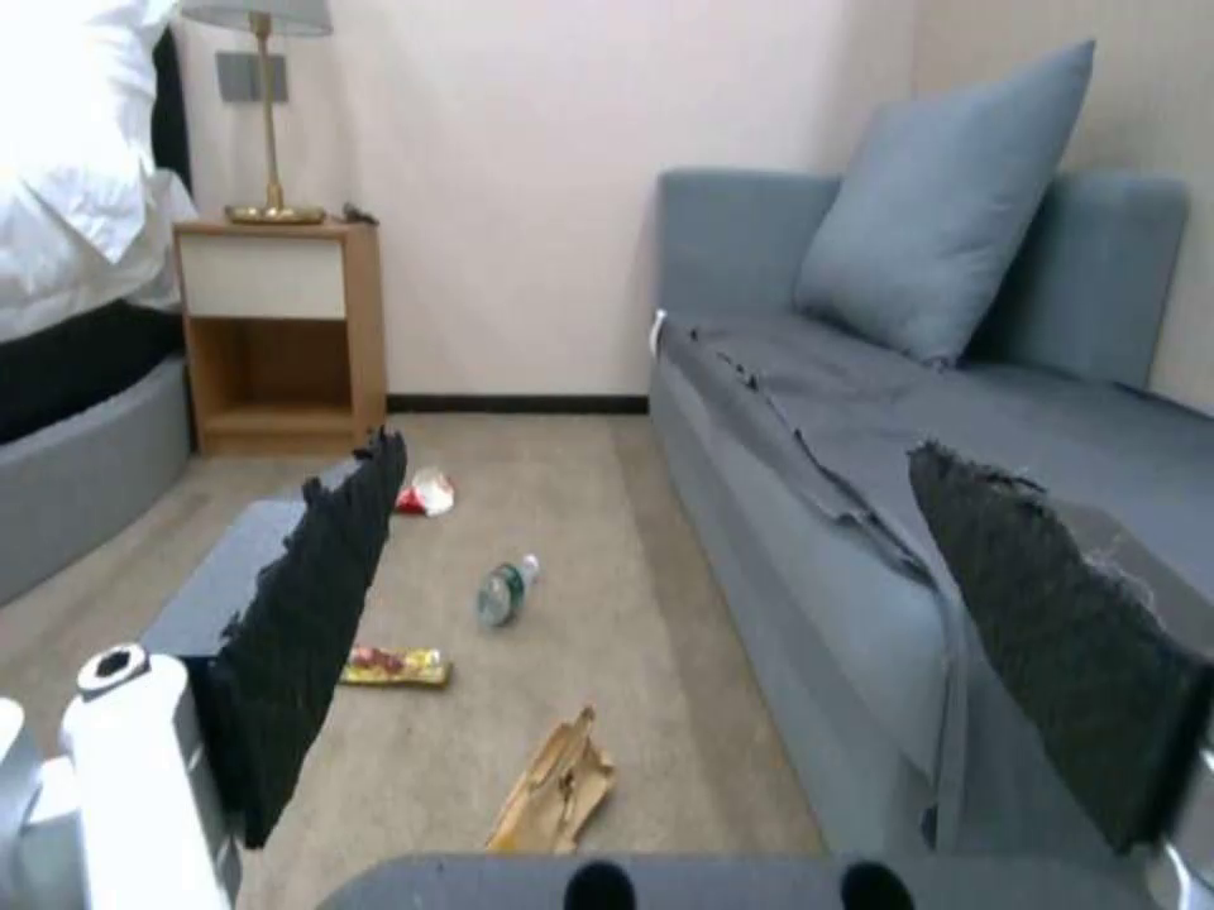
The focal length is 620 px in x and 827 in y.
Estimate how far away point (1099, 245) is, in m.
1.092
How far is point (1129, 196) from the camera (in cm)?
106.4
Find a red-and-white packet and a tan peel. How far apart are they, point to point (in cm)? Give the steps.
Red-and-white packet: at (428, 493), depth ≈ 137.4 cm
Tan peel: at (557, 785), depth ≈ 70.9 cm
Offset in the image plane ≈ 41.1 cm
Depth offset = 137.4 − 70.9 = 66.5 cm
Total distance = √(offset in the image plane² + depth offset²) = √(41.1² + 66.5²) = 78.2 cm
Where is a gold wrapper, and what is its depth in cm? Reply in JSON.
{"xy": [395, 665], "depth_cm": 92.4}
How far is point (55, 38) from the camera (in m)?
1.404
